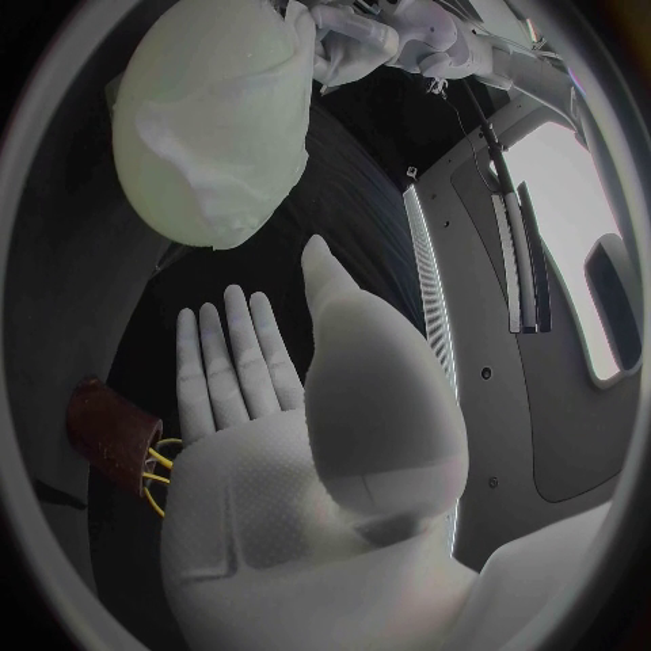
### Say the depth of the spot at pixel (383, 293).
1173 millimeters or so.

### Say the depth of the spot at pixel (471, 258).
1288 millimeters or so.

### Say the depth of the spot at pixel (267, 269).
681 millimeters or so.

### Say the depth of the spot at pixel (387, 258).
1348 millimeters or so.

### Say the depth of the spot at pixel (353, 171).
1443 millimeters or so.

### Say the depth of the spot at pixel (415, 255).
1824 millimeters or so.

